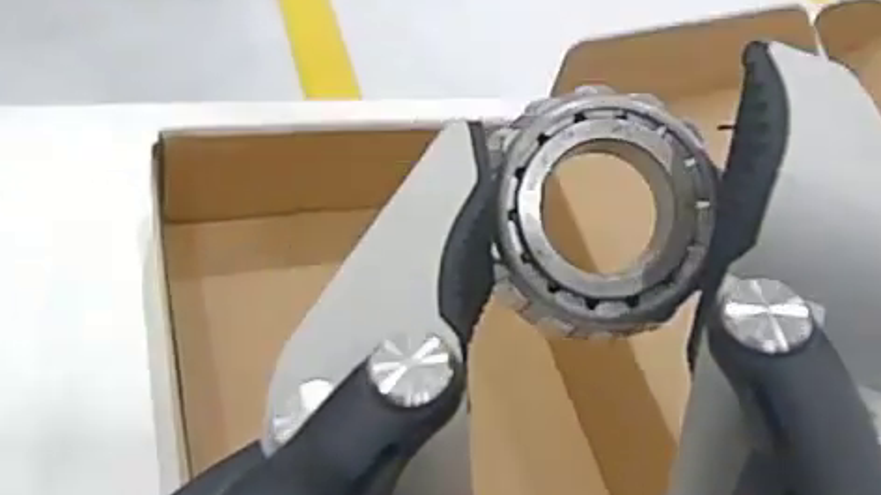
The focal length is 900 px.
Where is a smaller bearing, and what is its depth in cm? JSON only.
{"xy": [577, 301], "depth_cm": 12.0}
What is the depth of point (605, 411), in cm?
46.0
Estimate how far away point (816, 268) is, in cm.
9.4
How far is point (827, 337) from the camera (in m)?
0.092
